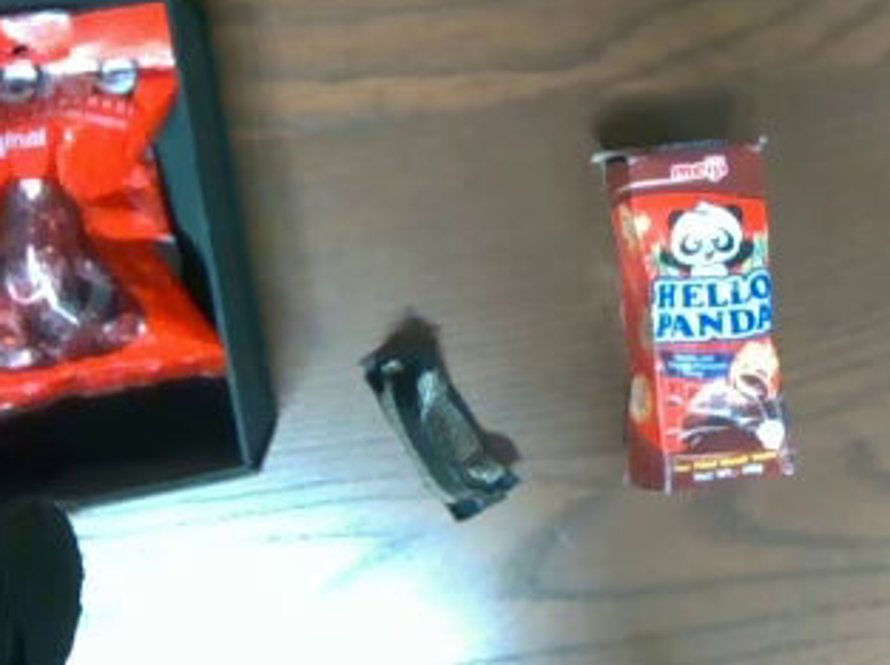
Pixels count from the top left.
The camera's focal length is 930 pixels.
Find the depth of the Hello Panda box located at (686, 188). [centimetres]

The camera is 37.7 cm from the Hello Panda box located at (686, 188).

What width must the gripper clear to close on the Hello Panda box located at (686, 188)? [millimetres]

Something like 63 mm.

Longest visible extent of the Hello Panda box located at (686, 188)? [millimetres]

That's around 139 mm.

